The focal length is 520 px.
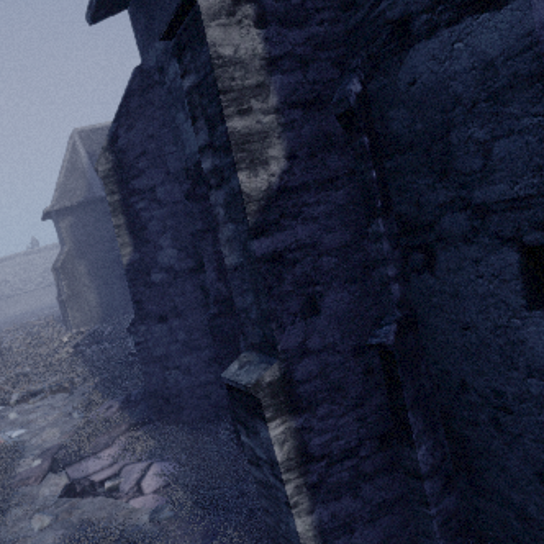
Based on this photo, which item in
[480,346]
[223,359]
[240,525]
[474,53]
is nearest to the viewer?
[474,53]

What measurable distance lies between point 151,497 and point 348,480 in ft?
12.6

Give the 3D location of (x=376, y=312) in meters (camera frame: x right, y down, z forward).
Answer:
(0.79, 0.33, 4.37)

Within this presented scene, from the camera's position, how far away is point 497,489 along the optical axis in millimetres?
4266

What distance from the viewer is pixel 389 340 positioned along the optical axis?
425 cm

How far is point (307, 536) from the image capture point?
4.02 m

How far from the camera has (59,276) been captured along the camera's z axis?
28.4 m

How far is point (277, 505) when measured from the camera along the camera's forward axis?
417 centimetres

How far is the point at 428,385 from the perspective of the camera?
4.52m

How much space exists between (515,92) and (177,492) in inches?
224

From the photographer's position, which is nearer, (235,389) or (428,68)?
(428,68)

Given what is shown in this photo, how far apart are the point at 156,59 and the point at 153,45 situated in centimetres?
21

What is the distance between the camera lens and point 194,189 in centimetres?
729

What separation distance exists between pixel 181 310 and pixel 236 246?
464 cm

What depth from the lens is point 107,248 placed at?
2845cm

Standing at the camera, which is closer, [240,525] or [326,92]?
[326,92]

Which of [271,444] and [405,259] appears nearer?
[271,444]

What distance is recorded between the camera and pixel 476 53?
3.48m

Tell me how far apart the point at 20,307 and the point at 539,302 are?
78190 millimetres

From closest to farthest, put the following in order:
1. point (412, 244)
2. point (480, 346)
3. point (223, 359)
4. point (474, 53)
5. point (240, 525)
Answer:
point (474, 53) → point (480, 346) → point (412, 244) → point (240, 525) → point (223, 359)

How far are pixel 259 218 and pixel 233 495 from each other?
391 centimetres

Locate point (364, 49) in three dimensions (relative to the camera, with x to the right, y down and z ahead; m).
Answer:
(0.65, -1.67, 4.24)

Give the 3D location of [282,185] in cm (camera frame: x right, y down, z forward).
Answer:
(5, -64, 403)
